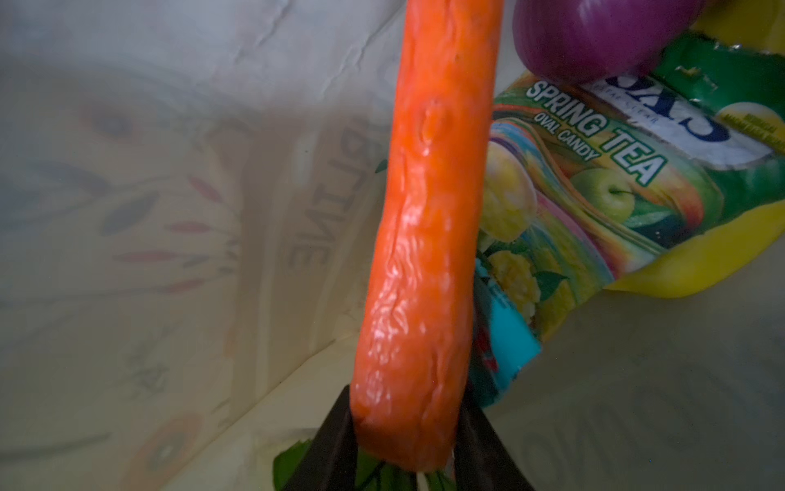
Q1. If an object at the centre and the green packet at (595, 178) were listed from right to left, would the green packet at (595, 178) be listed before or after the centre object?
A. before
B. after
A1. A.

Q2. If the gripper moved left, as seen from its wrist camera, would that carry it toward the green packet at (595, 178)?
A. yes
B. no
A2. B.

